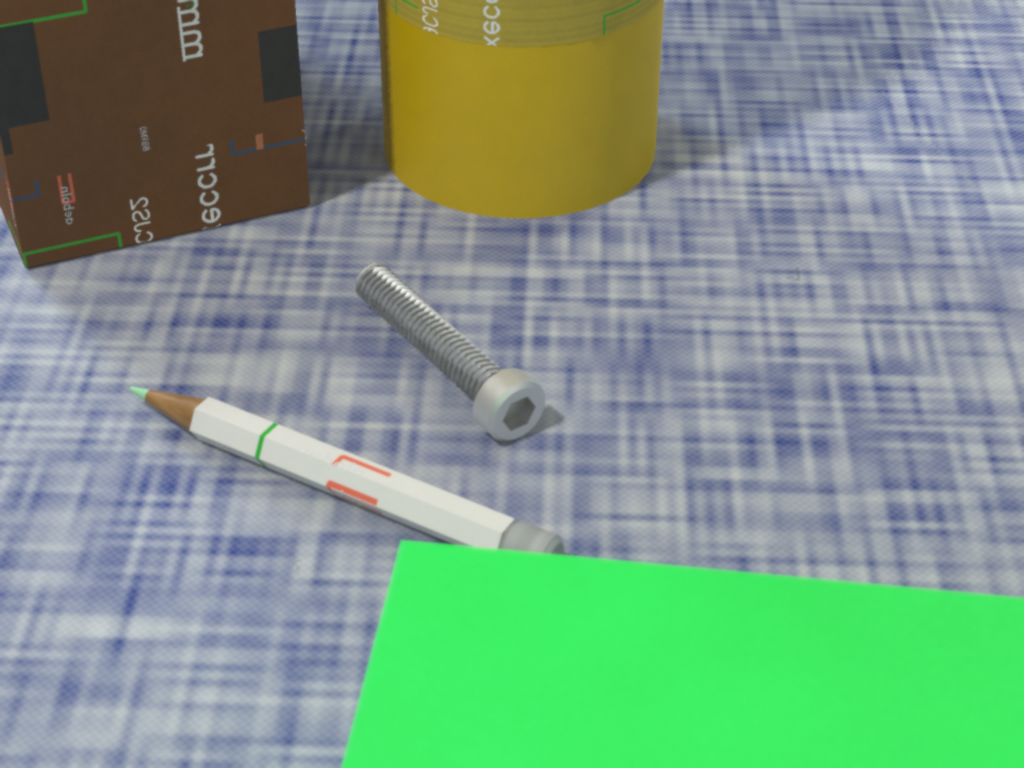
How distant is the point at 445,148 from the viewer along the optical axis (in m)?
0.391

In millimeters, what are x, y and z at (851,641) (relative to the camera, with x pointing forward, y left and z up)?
(217, -39, -29)

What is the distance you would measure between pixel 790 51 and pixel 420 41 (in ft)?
0.374

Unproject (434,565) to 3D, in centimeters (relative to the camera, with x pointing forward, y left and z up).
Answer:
(22.7, 0.9, -2.2)

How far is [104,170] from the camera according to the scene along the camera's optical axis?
0.374 m

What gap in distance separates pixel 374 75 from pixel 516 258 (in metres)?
0.083

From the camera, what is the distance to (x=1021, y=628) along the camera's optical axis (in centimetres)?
21.9

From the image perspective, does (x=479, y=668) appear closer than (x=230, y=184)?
Yes

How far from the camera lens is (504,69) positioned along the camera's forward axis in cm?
37.5

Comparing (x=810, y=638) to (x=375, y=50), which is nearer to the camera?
(x=810, y=638)

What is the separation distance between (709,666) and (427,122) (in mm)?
200

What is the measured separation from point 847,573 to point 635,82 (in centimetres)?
12.5

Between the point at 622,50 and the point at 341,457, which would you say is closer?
the point at 341,457

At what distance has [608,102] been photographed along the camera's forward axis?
386mm

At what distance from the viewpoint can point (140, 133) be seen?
0.373 m

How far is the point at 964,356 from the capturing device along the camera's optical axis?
0.359 meters

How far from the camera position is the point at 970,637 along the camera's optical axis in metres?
0.218
